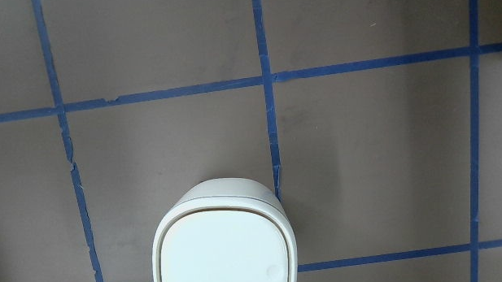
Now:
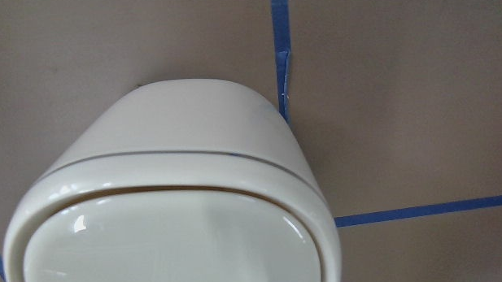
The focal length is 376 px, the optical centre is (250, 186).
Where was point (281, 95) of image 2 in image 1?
[276, 187]
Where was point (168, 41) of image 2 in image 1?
[218, 160]
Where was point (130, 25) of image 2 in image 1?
[201, 153]
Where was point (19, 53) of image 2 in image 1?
[145, 165]
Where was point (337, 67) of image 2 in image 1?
[305, 173]
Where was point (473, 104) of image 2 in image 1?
[384, 193]
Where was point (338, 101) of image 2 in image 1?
[307, 191]
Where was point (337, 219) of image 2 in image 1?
[314, 264]
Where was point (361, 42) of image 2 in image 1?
[316, 161]
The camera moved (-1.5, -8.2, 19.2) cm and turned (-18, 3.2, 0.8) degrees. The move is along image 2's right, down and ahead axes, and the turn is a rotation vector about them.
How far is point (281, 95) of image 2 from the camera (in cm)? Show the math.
Match in image 1: (276, 187)
Lens distortion: small
Corrected for the turn = (276, 187) rotated by (18, -3.2, -0.8) degrees = (255, 65)
Shift in y = 65 − 95 = -30 px
Pixels from centre = 65 − 186 = -121 px
Depth = (focal length × move down − pixels from centre × move ahead) / shift = (376 × (-8.2) − (-121) × 19.2) / (-30) = (-3083.2 − (-2323.2)) / (-30) = -760 / (-30) = 25.3 cm
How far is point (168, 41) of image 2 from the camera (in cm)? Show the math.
Match in image 1: (218, 160)
Lens distortion: small
Corrected for the turn = (218, 160) rotated by (18, -3.2, -0.8) degrees = (192, 34)
Shift in x = 192 − 168 = 24 px
Pixels from centre = 192 − 250 = -58 px
Depth = (focal length × move right − pixels from centre × move ahead) / shift = (376 × (-1.5) − (-58) × 19.2) / 24 = (-564 − (-1113.6)) / 24 = 549.6 / 24 = 22.9 cm
